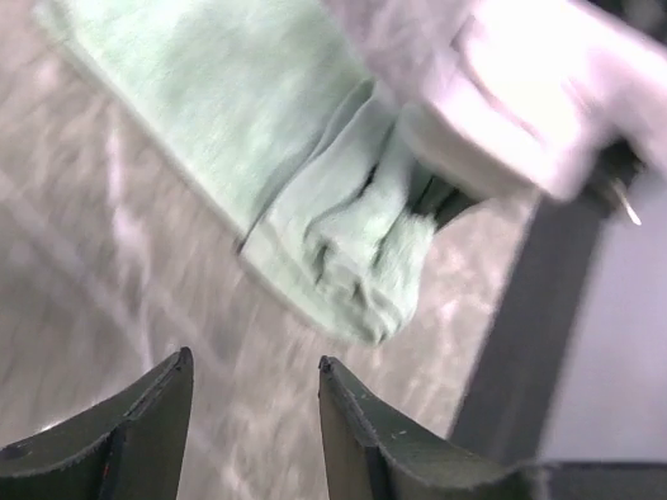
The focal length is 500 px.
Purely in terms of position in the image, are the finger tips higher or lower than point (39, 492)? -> higher
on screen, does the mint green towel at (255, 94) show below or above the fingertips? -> above
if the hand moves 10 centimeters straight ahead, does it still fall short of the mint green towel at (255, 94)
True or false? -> true
